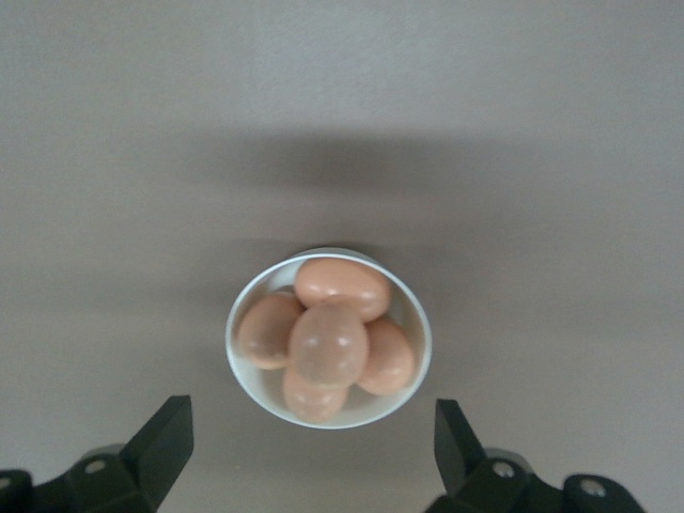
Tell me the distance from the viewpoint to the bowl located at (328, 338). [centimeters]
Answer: 21.3cm
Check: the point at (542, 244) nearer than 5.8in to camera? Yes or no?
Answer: No
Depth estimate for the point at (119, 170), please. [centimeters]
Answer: 25.3cm
